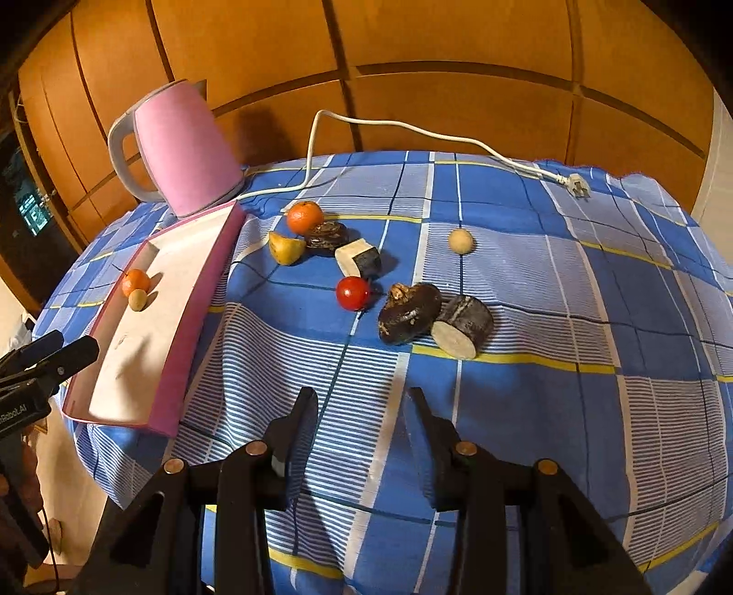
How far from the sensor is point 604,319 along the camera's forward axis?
6.80 inches

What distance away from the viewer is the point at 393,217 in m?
0.289

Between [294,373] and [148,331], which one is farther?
[148,331]

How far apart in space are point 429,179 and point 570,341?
27.2 centimetres

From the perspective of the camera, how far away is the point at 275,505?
6.1 cm

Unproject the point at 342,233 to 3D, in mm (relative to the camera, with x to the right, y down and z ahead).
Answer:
(-17, -81, 257)

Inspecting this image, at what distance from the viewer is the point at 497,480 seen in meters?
0.062

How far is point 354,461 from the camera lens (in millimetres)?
145

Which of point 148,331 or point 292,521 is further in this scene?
point 148,331

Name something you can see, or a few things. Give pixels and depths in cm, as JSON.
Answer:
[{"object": "red cherry tomato", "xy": [353, 293], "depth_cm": 20.6}, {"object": "pink kettle", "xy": [183, 151], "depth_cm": 30.5}]

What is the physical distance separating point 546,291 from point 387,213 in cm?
18.5

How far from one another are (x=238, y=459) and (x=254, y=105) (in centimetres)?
58.0

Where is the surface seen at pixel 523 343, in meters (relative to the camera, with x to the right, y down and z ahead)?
(0.116, 0.016, 0.177)

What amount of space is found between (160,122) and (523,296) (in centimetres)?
51.2

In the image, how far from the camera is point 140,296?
0.256 m

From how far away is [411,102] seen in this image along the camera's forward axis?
0.353 metres

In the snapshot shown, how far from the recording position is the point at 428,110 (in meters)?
0.356

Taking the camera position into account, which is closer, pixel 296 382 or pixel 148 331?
pixel 296 382
